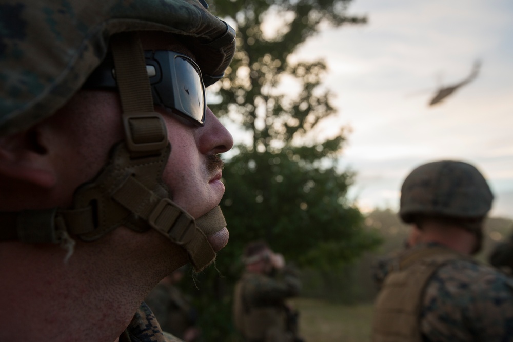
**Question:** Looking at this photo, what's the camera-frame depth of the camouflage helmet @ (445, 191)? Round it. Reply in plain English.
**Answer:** That's 1.9 m.

